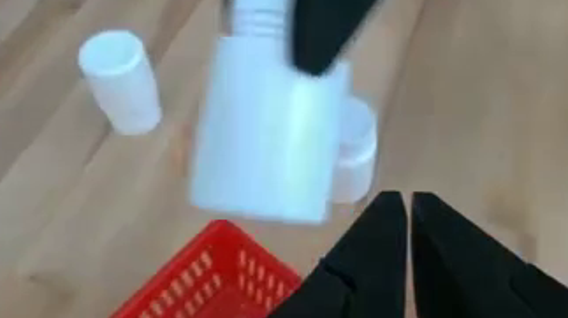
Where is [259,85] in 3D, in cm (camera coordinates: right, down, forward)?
(-0.6, -1.9, 15.2)

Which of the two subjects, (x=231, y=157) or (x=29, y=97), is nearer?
(x=231, y=157)

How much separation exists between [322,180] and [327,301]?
98mm

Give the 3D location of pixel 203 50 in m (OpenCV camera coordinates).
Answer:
(-0.064, -0.089, 0.475)

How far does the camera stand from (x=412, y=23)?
1.585ft

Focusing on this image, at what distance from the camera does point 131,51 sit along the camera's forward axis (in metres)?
0.380

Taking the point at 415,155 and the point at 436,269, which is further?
the point at 415,155

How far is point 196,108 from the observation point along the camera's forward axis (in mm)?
441

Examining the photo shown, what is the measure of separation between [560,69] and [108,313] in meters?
0.379

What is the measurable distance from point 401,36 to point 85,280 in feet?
0.987

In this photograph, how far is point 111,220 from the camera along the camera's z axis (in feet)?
1.290

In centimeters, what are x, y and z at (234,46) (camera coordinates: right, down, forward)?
(-1.3, -3.0, 15.6)

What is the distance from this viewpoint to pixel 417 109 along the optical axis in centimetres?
43.0

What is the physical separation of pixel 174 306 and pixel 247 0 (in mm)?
218

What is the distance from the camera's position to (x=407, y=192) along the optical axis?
1.285 feet

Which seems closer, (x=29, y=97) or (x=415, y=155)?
(x=415, y=155)

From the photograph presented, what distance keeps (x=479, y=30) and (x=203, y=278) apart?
0.310 m

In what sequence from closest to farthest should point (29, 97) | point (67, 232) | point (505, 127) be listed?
1. point (67, 232)
2. point (505, 127)
3. point (29, 97)

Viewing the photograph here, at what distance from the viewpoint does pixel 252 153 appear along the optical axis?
0.498 feet

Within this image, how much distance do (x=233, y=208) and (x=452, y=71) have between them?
34.3 centimetres

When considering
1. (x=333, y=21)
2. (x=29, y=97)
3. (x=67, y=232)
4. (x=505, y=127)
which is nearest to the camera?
(x=333, y=21)

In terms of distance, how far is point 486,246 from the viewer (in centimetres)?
7.8

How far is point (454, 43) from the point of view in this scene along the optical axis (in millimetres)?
468
